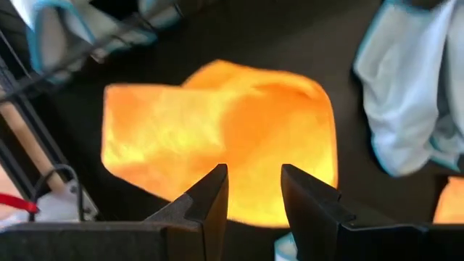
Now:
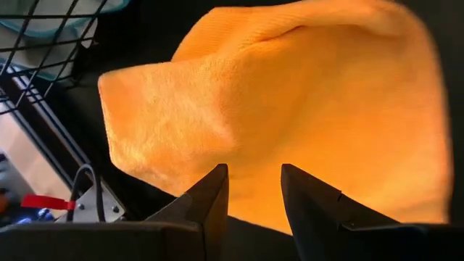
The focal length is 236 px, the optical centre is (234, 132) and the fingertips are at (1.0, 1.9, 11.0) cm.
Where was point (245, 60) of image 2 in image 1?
[242, 98]
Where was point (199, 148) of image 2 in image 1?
[196, 154]
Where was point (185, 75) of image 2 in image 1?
[196, 99]
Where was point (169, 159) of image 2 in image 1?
[166, 161]
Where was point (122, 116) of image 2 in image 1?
[126, 122]
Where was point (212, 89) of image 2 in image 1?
[218, 112]
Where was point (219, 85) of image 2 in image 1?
[223, 110]
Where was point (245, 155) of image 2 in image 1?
[228, 162]
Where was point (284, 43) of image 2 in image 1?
[265, 93]
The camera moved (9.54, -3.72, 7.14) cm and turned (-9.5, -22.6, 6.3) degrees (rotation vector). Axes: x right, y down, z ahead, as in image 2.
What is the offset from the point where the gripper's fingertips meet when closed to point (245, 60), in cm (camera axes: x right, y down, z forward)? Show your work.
Match in image 1: (242, 98)
Lens distortion: small
Corrected for the turn = (242, 98) rotated by (9.5, 22.6, -6.3) degrees = (337, 44)
Shift in x = 337 − 245 = 92 px
Pixels from centre = 337 − 234 = 103 px
Depth = (focal length × move right − pixels from centre × move ahead) / shift = (236 × 9.54 − 103 × 7.14) / 92 = (2251.44 − 735.42) / 92 = 1516.02 / 92 = 16.5 cm
Right of the camera = (x − centre x) × depth / focal length = (245 − 234) × 16.5 / 236 = 0.8 cm
Down from the camera = (y − centre y) × depth / focal length = (60 − 132) × 16.5 / 236 = -5.0 cm
Offset = (right, down, depth) − fingertips = (0.8, -5.0, 16.5) − (1.0, 1.9, 11.0) = (-0.2, -6.9, 5.5) cm
Is that point where the fingertips would close? no
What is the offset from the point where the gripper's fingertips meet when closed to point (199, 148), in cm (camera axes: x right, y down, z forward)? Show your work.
Match in image 1: (196, 154)
Lens distortion: small
Corrected for the turn = (196, 154) rotated by (9.5, 22.6, -6.3) degrees = (291, 113)
Shift in x = 291 − 199 = 92 px
Pixels from centre = 291 − 234 = 57 px
Depth = (focal length × move right − pixels from centre × move ahead) / shift = (236 × 9.54 − 57 × 7.14) / 92 = (2251.44 − 406.98) / 92 = 1844.46 / 92 = 20.0 cm
Right of the camera = (x − centre x) × depth / focal length = (199 − 234) × 20.0 / 236 = -3.0 cm
Down from the camera = (y − centre y) × depth / focal length = (148 − 132) × 20.0 / 236 = 1.4 cm
Offset = (right, down, depth) − fingertips = (-3.0, 1.4, 20.0) − (1.0, 1.9, 11.0) = (-4.0, -0.5, 9.0) cm
Is that point where the fingertips would close? no
